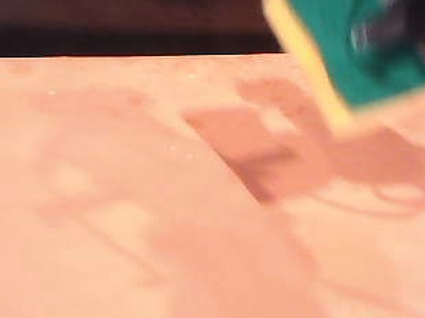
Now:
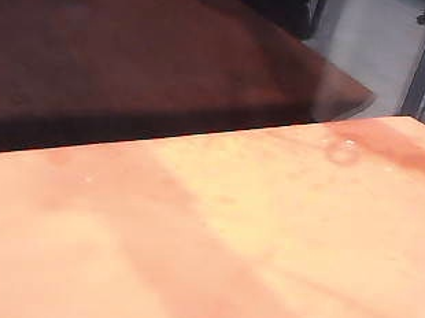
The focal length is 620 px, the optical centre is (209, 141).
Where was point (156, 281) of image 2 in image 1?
[119, 198]
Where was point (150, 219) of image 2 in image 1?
[114, 137]
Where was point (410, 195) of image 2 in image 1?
[377, 131]
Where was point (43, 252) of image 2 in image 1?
[1, 162]
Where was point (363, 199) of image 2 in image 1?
[331, 132]
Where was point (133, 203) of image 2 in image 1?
[98, 120]
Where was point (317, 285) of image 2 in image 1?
[280, 212]
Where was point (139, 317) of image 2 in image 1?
[99, 232]
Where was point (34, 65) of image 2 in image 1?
out of view
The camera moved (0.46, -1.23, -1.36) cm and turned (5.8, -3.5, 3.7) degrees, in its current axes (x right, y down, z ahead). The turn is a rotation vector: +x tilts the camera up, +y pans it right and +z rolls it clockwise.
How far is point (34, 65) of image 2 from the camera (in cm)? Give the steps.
In image 1: out of view, so can't triangulate
Estimated depth ≈ 65.1 cm
